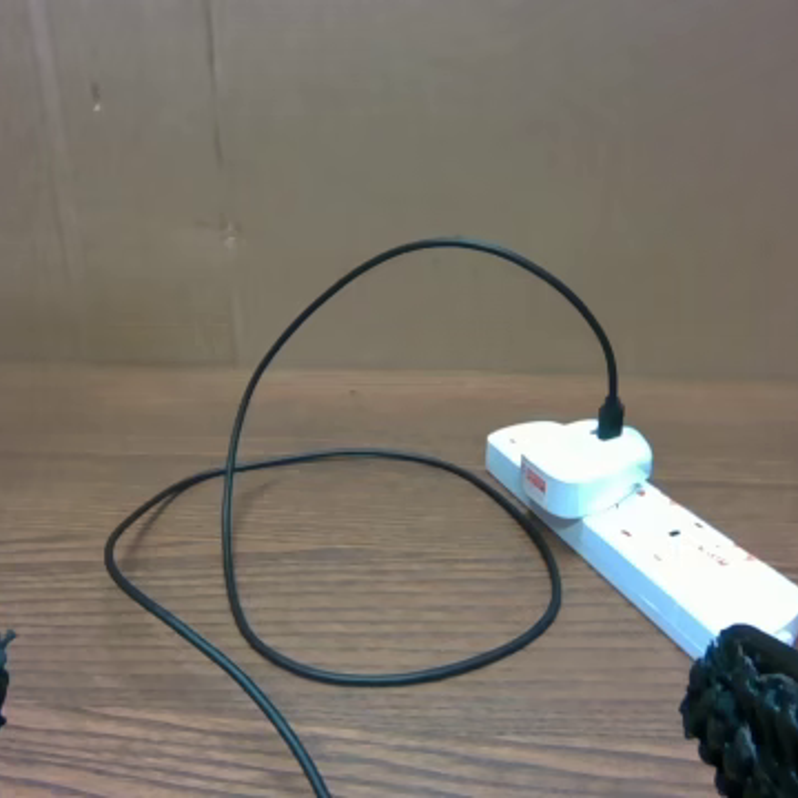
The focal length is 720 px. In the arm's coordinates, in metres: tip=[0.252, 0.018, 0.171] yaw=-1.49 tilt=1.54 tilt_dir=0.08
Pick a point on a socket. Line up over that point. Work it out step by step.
Socket: pixel (670, 550)
Going straight down, the gripper lands: below the image
Error right in the image ≈ 0.151 m
Error up in the image ≈ 0.223 m
Image right, in the arm's axes = (cos(yaw), sin(yaw)) = (cos(-1.49), sin(-1.49)) = (0.081, -0.997)
Image up, in the arm's axes = (-sin(yaw), cos(yaw)) = (0.997, 0.081)
Move = error right × image right + error up × image up = 0.151 × (0.081, -0.997) + 0.223 × (0.997, 0.081) = (0.235, -0.132) m
Target = tip + move = (0.252, 0.018) + (0.235, -0.132) = (0.487, -0.114) m
Distance to move = √(0.235² + (-0.132)²) = 0.270 m
Lined up already (within 0.02 m)? 0.270 ≥ 0.02, so no
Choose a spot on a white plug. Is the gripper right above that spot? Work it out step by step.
White plug: pixel (570, 464)
Going straight down, the gripper lands: below the image
Error right in the image ≈ 0.108 m
Error up in the image ≈ 0.263 m
Image right, in the arm's axes = (cos(yaw), sin(yaw)) = (cos(-1.49), sin(-1.49)) = (0.081, -0.997)
Image up, in the arm's axes = (-sin(yaw), cos(yaw)) = (0.997, 0.081)
Move = error right × image right + error up × image up = 0.108 × (0.081, -0.997) + 0.263 × (0.997, 0.081) = (0.271, -0.086) m
Target = tip + move = (0.252, 0.018) + (0.271, -0.086) = (0.523, -0.068) m
Distance to move = √(0.271² + (-0.086)²) = 0.284 m
Lined up (within 0.02 m)? 0.284 ≥ 0.02, so no
